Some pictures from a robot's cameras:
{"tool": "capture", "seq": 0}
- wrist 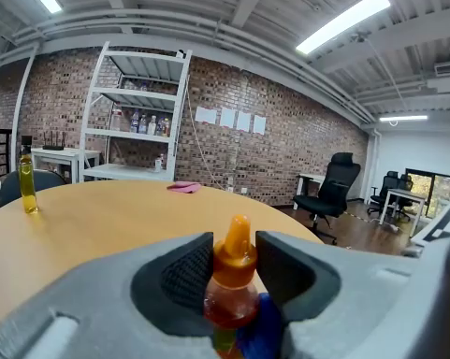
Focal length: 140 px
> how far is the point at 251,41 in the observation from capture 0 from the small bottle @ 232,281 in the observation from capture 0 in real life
2.53 metres
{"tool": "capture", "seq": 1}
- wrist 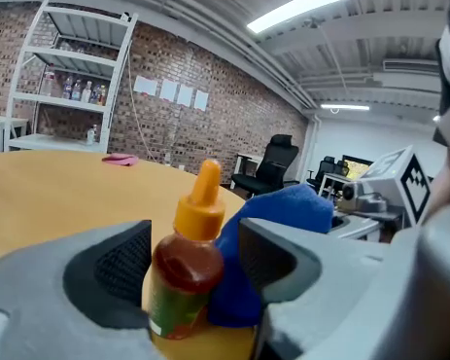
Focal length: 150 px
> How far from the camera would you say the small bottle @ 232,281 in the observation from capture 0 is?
0.08 metres
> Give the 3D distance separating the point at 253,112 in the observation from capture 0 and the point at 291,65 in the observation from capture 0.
1.04 metres
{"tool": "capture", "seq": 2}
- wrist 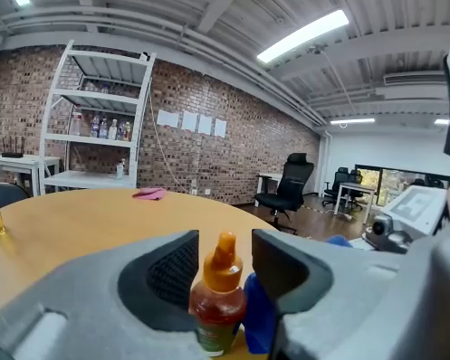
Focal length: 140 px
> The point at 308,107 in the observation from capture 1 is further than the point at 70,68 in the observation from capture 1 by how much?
3.46 metres
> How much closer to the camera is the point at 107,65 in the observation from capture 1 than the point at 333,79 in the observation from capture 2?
1.26 metres
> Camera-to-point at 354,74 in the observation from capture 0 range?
1.74 metres
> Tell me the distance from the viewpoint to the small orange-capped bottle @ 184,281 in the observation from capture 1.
0.11 metres
